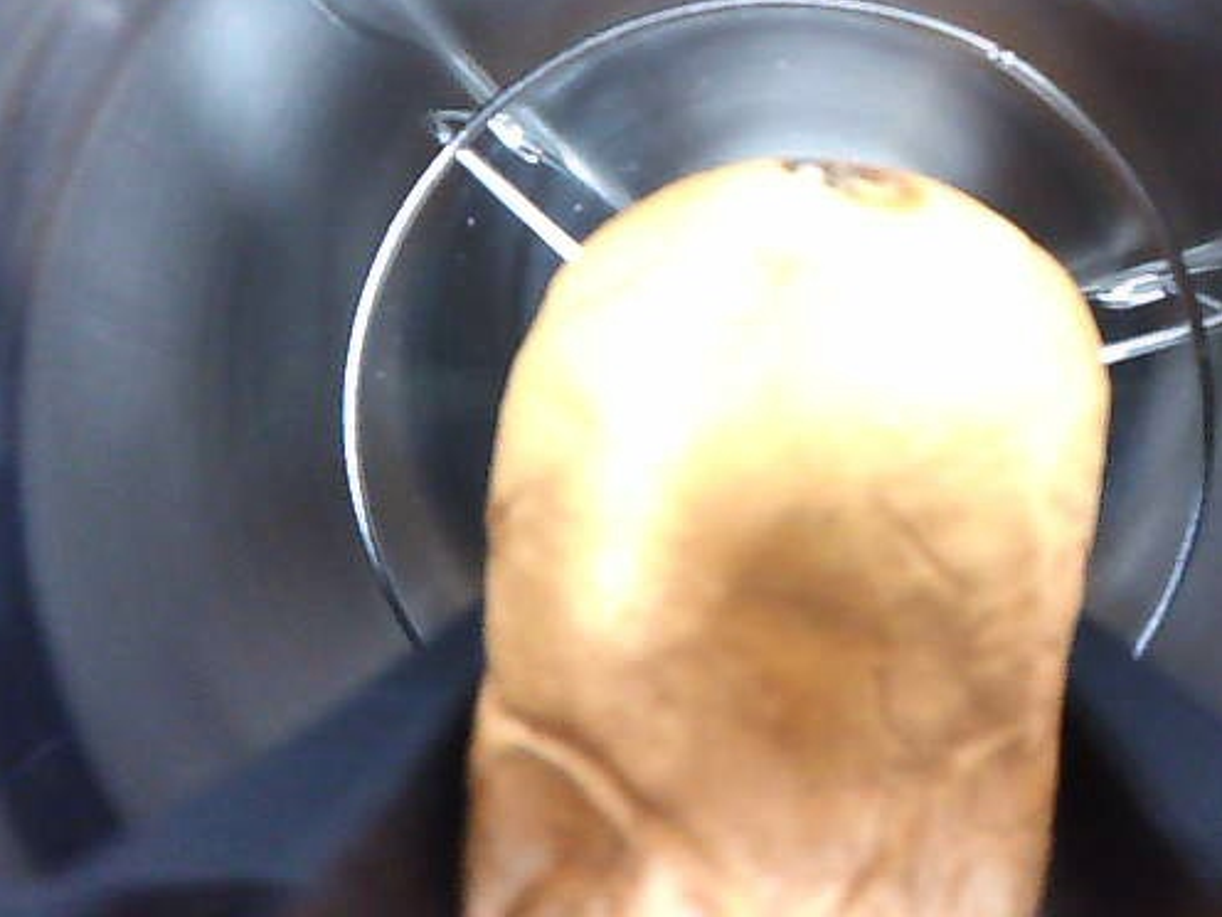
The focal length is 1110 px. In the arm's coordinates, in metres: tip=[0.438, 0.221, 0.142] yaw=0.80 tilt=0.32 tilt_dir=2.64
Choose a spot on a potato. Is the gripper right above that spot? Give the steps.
Potato: at (792, 548)
Going straight down, the gripper lands at: (770, 589)
Error right in the image ≈ 0.005 m
Error up in the image ≈ 0.018 m
Image right, in the arm's axes = (cos(yaw), sin(yaw)) = (cos(0.80), sin(0.80)) = (0.697, 0.717)
Image up, in the arm's axes = (-sin(yaw), cos(yaw)) = (-0.717, 0.697)
Move = error right · image right + error up · image up = 0.005 · (0.697, 0.717) + 0.018 · (-0.717, 0.697) = (-0.009, 0.016) m
Goal = tip + move = (0.438, 0.221) + (-0.009, 0.016) = (0.429, 0.237) m
Distance to move = √((-0.009)² + 0.016²) = 0.018 m
Lined up (within 0.02 m)? 0.018 < 0.02, so yes
